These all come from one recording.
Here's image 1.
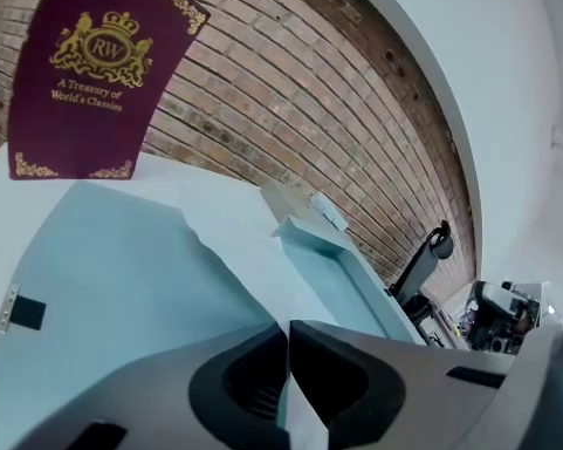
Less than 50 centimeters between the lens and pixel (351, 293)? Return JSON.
{"value": true}
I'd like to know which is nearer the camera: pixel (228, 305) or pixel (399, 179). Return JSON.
{"value": "pixel (228, 305)"}
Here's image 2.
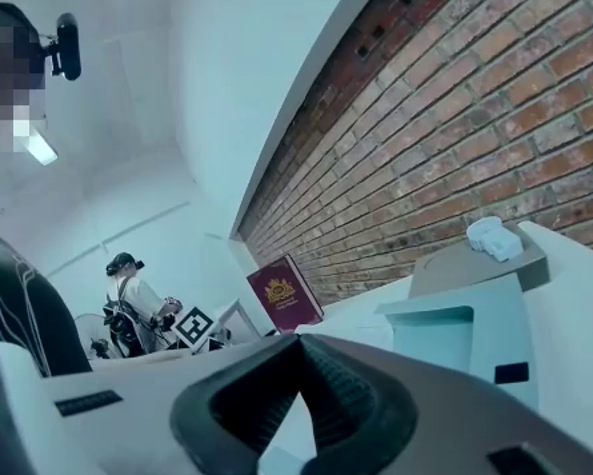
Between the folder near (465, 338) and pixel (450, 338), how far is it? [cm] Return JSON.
{"value_cm": 2.3}
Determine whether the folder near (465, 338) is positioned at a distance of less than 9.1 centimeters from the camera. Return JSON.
{"value": false}
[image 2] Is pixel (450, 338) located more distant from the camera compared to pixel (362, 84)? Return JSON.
{"value": false}
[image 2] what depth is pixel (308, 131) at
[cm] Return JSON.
{"value_cm": 77.8}
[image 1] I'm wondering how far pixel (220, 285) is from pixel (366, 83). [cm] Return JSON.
{"value_cm": 70.8}
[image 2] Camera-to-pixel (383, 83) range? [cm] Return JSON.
{"value_cm": 45.1}
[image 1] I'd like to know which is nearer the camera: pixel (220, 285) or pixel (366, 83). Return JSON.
{"value": "pixel (220, 285)"}
